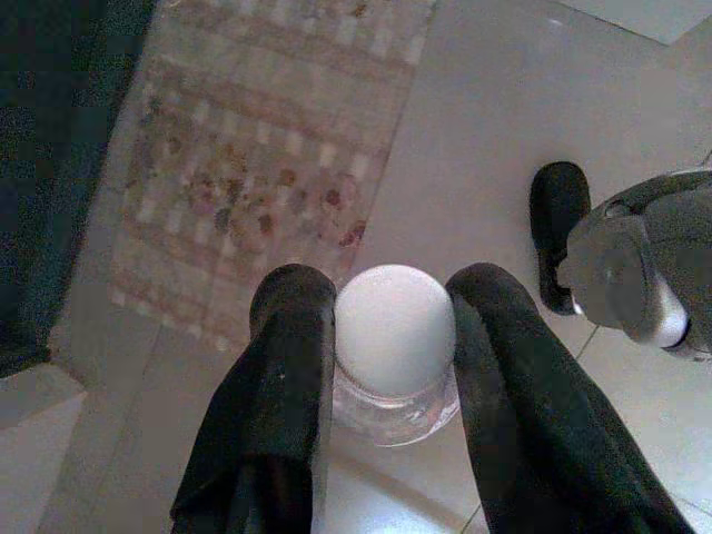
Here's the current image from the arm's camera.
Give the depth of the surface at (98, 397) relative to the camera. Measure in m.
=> 0.812 m from the camera.
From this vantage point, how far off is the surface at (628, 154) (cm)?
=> It's roughly 56.9 cm from the lens.
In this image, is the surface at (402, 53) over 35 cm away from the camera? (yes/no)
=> yes
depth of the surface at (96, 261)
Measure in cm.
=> Looks like 76.3 cm.
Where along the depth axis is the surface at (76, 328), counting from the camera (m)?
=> 0.797 m, roughly.
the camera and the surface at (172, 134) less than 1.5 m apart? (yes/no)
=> yes
